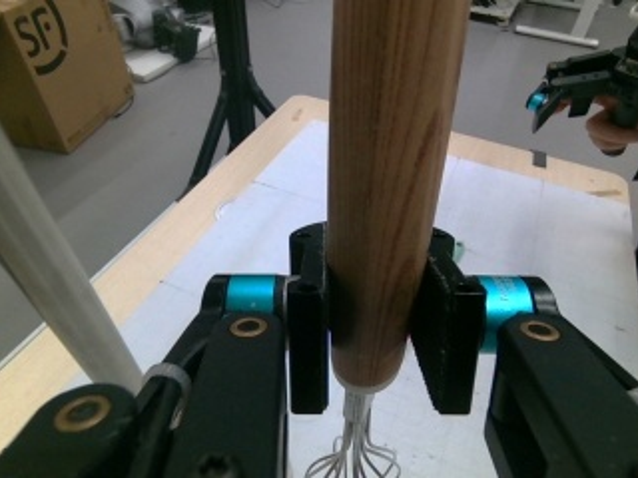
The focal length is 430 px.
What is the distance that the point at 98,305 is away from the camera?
16.1cm

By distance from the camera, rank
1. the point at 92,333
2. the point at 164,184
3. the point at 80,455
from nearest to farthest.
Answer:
the point at 80,455 < the point at 92,333 < the point at 164,184

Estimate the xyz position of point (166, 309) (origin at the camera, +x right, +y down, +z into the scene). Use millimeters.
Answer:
(-162, 75, 462)

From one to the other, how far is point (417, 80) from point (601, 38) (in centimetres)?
326.2

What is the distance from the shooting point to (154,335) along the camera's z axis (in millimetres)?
440

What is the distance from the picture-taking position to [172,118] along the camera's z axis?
1906 mm

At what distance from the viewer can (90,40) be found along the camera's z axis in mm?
1689

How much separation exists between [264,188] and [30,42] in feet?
4.424

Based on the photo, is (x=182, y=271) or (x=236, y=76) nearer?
(x=182, y=271)

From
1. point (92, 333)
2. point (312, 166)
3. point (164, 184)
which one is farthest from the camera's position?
point (164, 184)

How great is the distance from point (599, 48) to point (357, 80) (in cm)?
311.8

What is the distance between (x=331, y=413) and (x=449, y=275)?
0.341 m

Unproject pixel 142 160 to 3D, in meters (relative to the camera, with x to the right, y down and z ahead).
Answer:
(-0.685, -0.307, 1.687)

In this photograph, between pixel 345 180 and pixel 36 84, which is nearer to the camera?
pixel 345 180

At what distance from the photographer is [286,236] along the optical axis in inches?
21.33

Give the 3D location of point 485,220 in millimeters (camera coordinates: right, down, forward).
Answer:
(222, -25, 574)

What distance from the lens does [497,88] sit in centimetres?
214.3

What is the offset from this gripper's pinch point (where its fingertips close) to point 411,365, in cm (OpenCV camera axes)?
(8.0, 11.7, 31.1)

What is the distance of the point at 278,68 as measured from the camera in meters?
2.225

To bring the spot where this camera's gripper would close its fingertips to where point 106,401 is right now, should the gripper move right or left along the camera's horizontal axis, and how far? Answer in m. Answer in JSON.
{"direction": "left", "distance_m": 0.039}

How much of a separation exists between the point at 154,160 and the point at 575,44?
2.516m

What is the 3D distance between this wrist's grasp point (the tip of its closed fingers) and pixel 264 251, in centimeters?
41.8

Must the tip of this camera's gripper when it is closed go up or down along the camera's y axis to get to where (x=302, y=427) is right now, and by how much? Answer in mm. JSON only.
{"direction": "down", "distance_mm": 158}

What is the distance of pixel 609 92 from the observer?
0.391 m

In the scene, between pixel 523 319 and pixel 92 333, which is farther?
pixel 92 333

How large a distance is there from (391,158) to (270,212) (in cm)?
50.9

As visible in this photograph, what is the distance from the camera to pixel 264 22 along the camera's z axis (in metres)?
2.648
